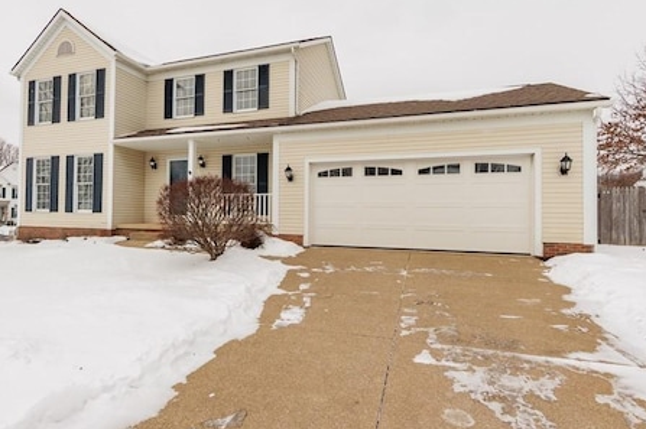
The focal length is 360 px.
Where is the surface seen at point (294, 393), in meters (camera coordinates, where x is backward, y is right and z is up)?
(-2.88, -0.25, -1.41)

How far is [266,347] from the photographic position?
376 centimetres

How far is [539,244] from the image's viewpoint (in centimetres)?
858

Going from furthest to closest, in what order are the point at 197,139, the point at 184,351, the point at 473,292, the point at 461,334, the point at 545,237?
the point at 197,139, the point at 545,237, the point at 473,292, the point at 461,334, the point at 184,351

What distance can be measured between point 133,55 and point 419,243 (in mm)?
12118

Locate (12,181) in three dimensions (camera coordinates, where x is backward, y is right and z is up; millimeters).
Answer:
(-34949, -33440, 3613)

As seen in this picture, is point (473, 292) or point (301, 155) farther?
point (301, 155)

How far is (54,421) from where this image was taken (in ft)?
7.35

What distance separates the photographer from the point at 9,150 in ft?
143

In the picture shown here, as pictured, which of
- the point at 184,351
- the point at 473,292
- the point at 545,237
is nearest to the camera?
the point at 184,351

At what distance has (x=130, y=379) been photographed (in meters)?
2.82

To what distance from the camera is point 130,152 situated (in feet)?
39.8

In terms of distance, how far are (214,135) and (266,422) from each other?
9.36 meters

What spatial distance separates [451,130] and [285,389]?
25.4ft

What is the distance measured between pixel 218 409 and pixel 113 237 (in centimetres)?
1057

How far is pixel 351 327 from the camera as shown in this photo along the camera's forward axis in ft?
14.4

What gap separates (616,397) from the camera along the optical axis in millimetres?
3073

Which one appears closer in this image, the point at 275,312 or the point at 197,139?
the point at 275,312

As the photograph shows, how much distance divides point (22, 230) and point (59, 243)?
389 centimetres

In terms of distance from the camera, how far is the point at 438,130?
9.12 m

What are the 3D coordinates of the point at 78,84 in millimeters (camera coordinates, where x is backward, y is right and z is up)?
(-11937, -8807, 4700)

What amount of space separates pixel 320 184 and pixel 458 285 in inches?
186

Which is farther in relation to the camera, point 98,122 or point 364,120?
point 98,122
